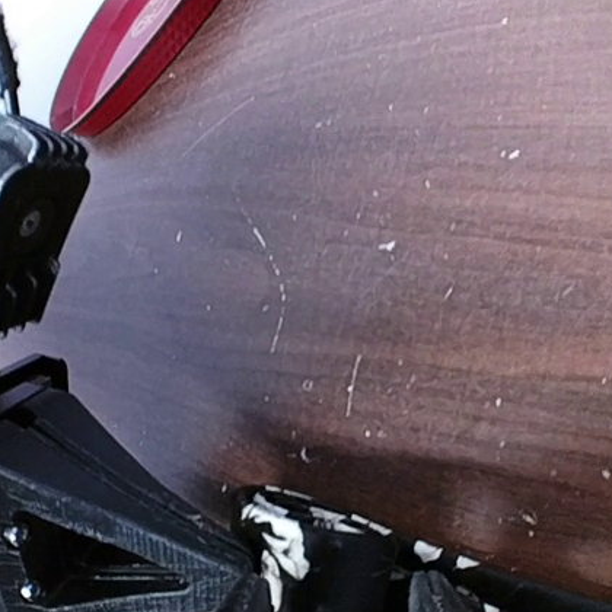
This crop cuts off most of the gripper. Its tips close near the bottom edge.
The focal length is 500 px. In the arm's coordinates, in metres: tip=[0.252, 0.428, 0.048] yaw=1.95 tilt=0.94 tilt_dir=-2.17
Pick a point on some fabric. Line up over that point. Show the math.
Fabric: pixel (335, 567)
Spot straight below the gripper: (344, 595)
Offset right in the image ≈ -0.001 m
Offset up in the image ≈ 0.007 m
Image right, in the arm's axes = (cos(yaw), sin(yaw)) = (cos(1.95), sin(1.95)) = (-0.370, 0.929)
Image up, in the arm's axes = (-sin(yaw), cos(yaw)) = (-0.929, -0.370)
Move = offset right * image right + offset up * image up = -0.001 * (-0.370, 0.929) + 0.007 * (-0.929, -0.370) = (-0.006, -0.004) m
New position = tip + move = (0.252, 0.428) + (-0.006, -0.004) = (0.246, 0.424) m
Length of the move = sqrt((-0.006)^2 + (-0.004)^2) = 0.007 m
Lined up already (within 0.02 m)? 0.007 < 0.02, so yes
